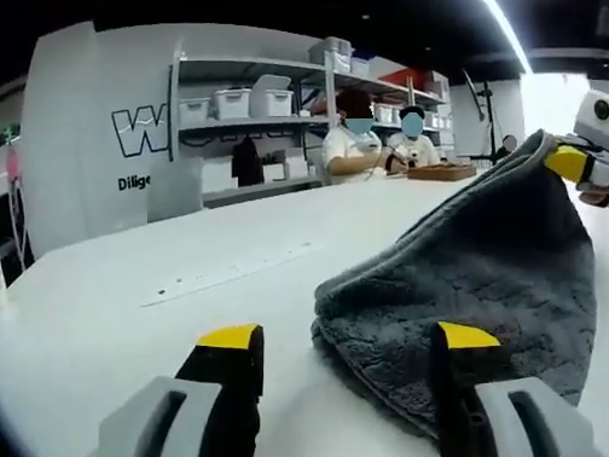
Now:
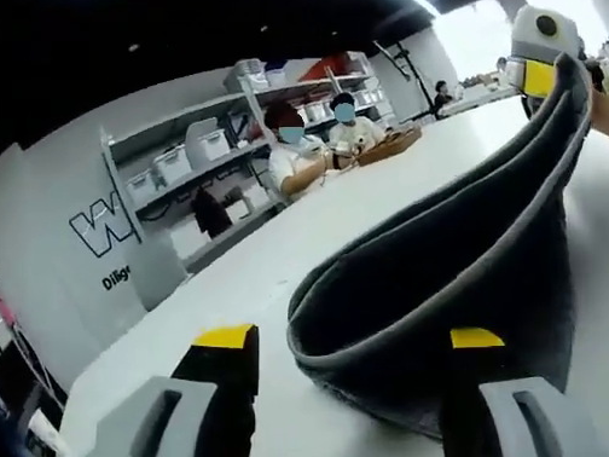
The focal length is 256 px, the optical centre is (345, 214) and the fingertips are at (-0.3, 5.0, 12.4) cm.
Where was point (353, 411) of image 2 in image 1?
[355, 393]
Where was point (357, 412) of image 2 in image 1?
[361, 395]
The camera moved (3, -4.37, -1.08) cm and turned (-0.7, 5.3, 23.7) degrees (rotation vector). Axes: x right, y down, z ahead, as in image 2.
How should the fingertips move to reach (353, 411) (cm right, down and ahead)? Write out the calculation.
Same point in image 1: (355, 393)
Lens distortion: too large to triangulate
Depth ≈ 14.1 cm
Right of the camera ≈ 0.6 cm
Down from the camera ≈ 14.0 cm
Offset = (right, down, depth) − fingertips = (0.6, 14.0, 14.1) − (-0.3, 5.0, 12.4) = (0.9, 9.0, 1.7) cm
Between the fingers? no
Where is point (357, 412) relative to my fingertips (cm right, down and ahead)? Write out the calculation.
Same point in image 1: (361, 395)
Lens distortion: too large to triangulate
Depth ≈ 13.9 cm
Right of the camera ≈ 0.8 cm
Down from the camera ≈ 13.9 cm
Offset = (right, down, depth) − fingertips = (0.8, 13.9, 13.9) − (-0.3, 5.0, 12.4) = (1.1, 8.9, 1.5) cm
Between the fingers? no
